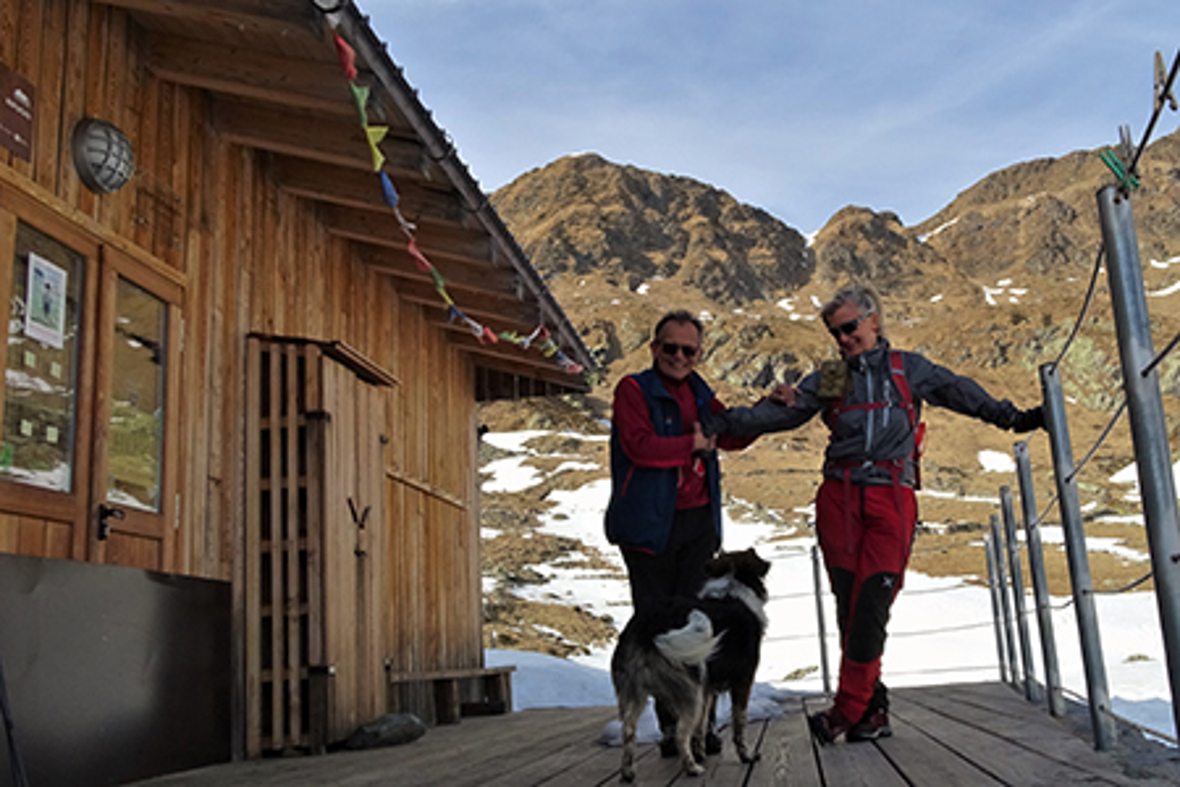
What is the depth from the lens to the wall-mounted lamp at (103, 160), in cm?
446.9
